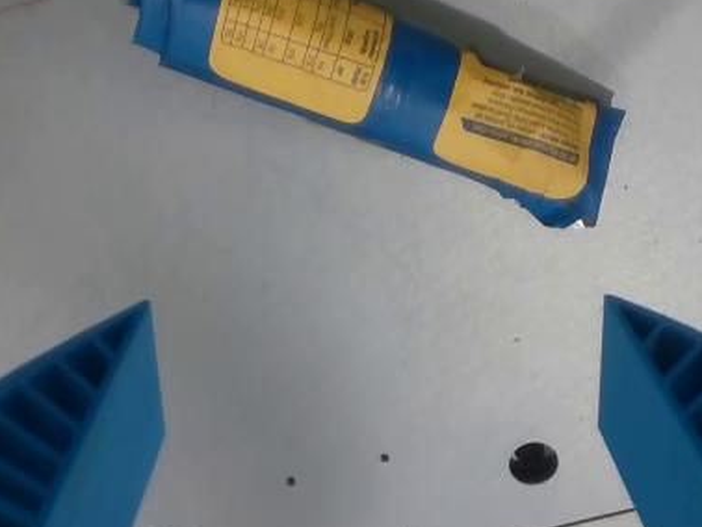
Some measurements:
Point column 207, row 134: less than 50 centimeters from camera?
A. Yes
B. No

A

Please compute the straight-line distance between the grey table @ column 12, row 208 and point column 275, row 149.
A. 8.7 centimeters
B. 12.9 centimeters

A

Report the depth value at the grey table @ column 12, row 208.
A. 36.7 centimeters
B. 24.0 centimeters
C. 56.1 centimeters

A

Tell me how far into the scene point column 286, row 125 sits, measured from the camera.
A. 35.7 centimeters
B. 61.2 centimeters

A

Along the viewing direction, how far away is point column 10, row 99?
A. 35.4 centimeters
B. 18.5 centimeters
C. 67.7 centimeters

A

